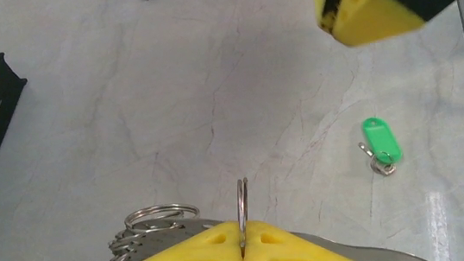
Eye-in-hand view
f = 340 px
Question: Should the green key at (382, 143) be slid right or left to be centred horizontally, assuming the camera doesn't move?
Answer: Left

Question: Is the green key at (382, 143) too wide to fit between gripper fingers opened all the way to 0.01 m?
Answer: Yes

